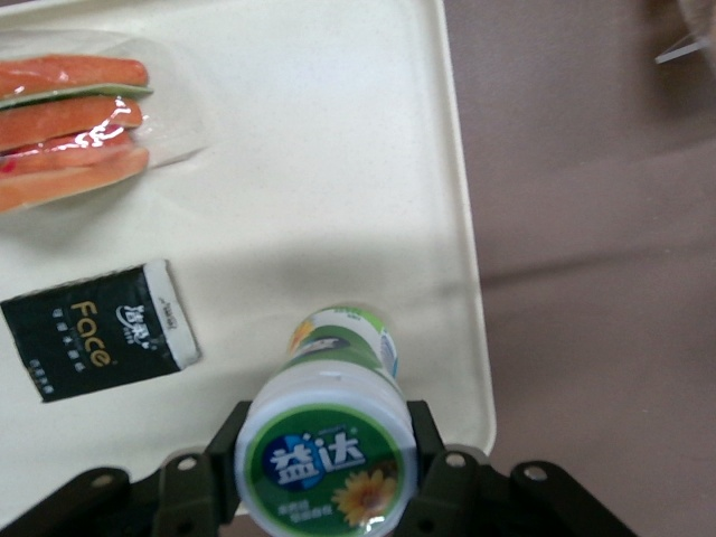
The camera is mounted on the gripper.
The distance from the camera to pixel [386, 147] is 207mm.
The distance from the camera to the green-lidded gum bottle seen at [327, 453] is 123mm.
The cream-beige rimmed tray seen at [336, 168] sits 210mm from the camera.
Of pixel [597, 464] and pixel [347, 380], the lower depth value goes to pixel [347, 380].
The green-lidded gum bottle seen at [327, 453] and the cream-beige rimmed tray seen at [336, 168] are 134mm apart.
